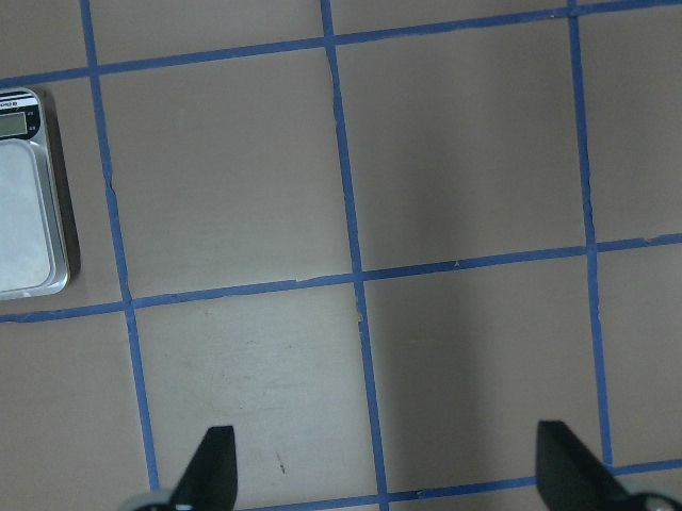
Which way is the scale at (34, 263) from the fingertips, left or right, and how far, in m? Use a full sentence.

The left-right offset of the scale at (34, 263) with respect to the end effector is 0.314 meters left.

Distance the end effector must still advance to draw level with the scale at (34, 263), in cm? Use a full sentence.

The approach depth from the fingertips to the scale at (34, 263) is about 31.8 centimeters.

